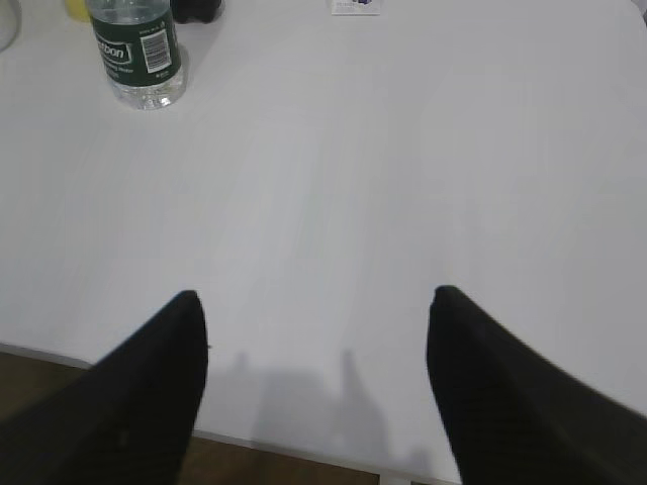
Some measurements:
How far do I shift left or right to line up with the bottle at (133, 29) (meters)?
Close to 0.122 m to the left.
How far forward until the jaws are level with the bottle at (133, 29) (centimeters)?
Still 26.8 cm.
